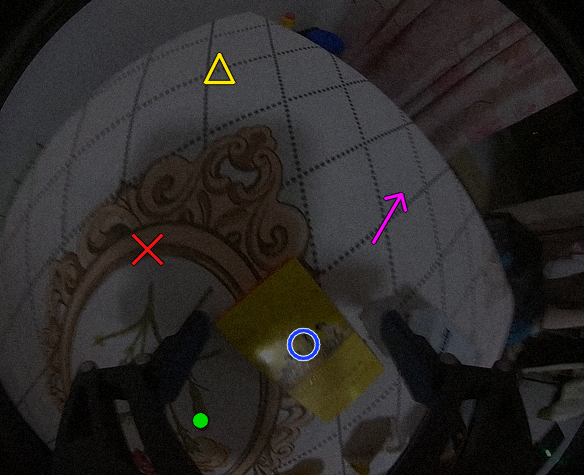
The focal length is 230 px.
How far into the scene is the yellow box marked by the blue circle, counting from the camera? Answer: About 116 mm.
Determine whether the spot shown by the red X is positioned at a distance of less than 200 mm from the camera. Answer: Yep.
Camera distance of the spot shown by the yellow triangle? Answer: About 123 mm.
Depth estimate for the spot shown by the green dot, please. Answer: About 103 mm.
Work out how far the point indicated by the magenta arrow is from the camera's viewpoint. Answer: About 154 mm.
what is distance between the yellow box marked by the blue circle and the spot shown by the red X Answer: About 101 mm.
